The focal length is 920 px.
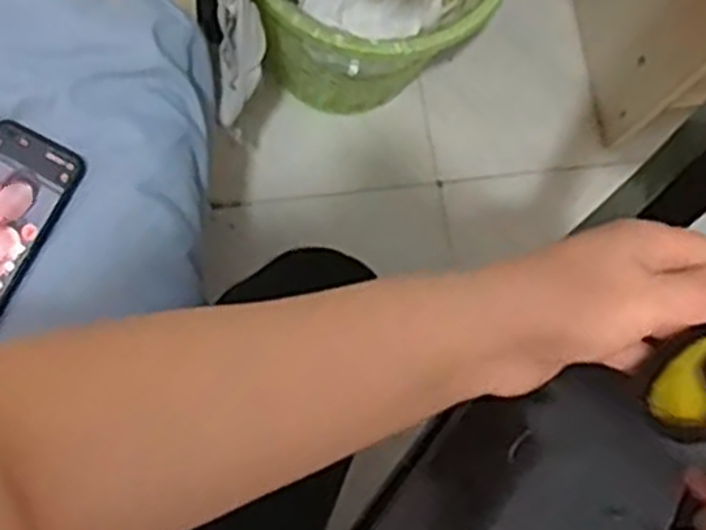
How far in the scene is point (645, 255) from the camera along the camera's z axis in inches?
15.28

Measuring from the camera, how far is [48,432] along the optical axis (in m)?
0.299

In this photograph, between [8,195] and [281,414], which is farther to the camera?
[8,195]

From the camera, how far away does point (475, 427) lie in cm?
62.6

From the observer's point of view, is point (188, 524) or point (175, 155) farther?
point (175, 155)

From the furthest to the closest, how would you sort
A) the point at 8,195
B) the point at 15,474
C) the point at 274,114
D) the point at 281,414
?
the point at 274,114
the point at 8,195
the point at 281,414
the point at 15,474

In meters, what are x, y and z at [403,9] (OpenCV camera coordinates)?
(0.052, -0.277, 1.018)

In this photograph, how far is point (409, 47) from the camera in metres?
0.884

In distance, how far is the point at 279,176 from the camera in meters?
1.109

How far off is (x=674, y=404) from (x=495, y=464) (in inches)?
8.72

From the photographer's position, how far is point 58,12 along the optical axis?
0.642m

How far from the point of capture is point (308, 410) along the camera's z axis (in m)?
0.348

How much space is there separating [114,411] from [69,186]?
341mm

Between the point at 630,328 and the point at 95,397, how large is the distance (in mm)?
204

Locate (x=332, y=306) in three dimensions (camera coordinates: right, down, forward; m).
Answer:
(-0.009, 0.016, 0.347)

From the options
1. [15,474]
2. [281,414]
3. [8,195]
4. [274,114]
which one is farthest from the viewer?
[274,114]

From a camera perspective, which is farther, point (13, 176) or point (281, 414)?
point (13, 176)

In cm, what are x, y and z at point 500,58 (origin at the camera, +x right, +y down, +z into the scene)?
(18.0, -26.0, 119.2)

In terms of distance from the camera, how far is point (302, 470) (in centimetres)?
36.5

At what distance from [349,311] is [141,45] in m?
0.376

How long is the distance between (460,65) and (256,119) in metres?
0.275

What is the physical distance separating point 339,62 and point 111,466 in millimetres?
641

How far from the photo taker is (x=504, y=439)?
0.622 metres
